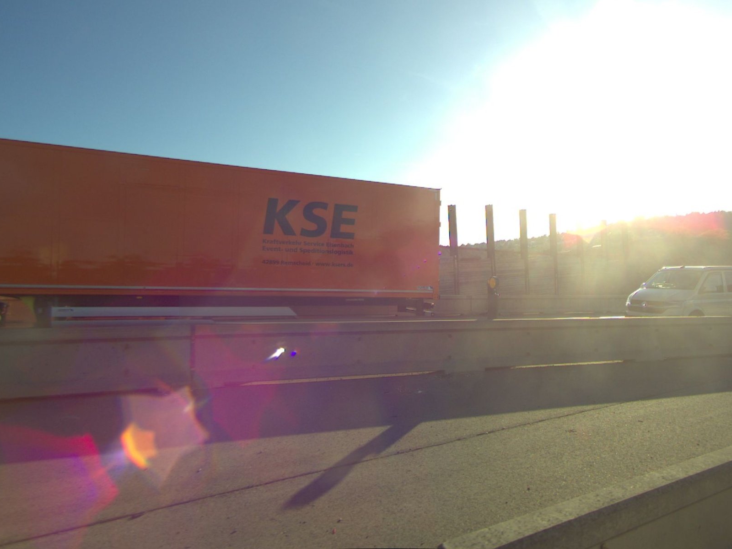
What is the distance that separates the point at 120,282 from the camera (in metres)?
10.4

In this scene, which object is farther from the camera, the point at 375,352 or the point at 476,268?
the point at 476,268

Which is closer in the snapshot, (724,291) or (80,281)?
(80,281)

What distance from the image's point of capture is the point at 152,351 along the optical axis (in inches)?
233

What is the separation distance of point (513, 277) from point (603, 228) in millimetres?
11051

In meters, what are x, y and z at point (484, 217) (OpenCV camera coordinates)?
(7.63, -3.55, 28.47)

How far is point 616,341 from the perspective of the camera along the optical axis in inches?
323

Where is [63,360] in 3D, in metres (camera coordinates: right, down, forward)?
(-3.57, 0.99, 5.57)

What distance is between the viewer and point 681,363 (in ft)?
25.9

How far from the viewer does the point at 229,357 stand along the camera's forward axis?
6197mm

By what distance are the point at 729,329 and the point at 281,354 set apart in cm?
929

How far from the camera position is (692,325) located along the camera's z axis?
346 inches

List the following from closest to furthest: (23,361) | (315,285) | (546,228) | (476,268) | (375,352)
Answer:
(23,361), (375,352), (315,285), (476,268), (546,228)

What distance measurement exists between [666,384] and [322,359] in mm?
5023

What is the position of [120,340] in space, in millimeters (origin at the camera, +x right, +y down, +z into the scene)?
(-3055, 788, 5818)

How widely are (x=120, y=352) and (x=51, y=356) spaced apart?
71cm

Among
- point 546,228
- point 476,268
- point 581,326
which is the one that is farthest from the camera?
point 546,228

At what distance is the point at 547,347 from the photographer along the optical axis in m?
7.72

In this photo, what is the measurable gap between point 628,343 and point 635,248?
109 feet

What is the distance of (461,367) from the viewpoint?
23.4 ft

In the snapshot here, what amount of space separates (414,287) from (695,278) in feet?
30.3

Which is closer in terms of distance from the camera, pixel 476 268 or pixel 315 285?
pixel 315 285

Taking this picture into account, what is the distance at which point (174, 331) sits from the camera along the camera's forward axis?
234 inches
